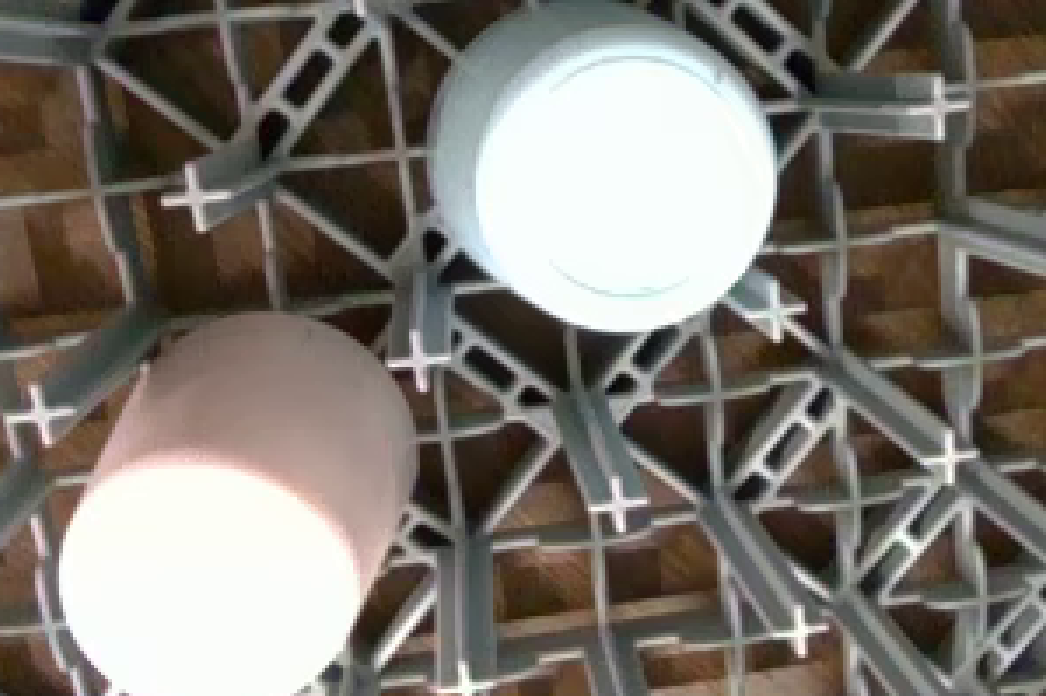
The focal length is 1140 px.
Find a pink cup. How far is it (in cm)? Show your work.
Location: (229, 519)
Endpoints: (106, 450), (372, 583)
Span in the image = sqrt((372 - 106)**2 + (583 - 450)**2) = 297 px
Real span ~ 5.9 cm
Depth = focal length * real span / span in the image = 1140 * 5.9 / 297 = 22.6 cm
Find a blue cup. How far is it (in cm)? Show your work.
Location: (599, 162)
Endpoints: (532, 303), (671, 24)
Span in the image = sqrt((671 - 532)**2 + (303 - 24)**2) = 312 px
Real span ~ 5.7 cm
Depth = focal length * real span / span in the image = 1140 * 5.7 / 312 = 20.8 cm
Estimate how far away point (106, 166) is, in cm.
28.5
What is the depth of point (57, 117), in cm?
29.5
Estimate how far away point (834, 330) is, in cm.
32.2
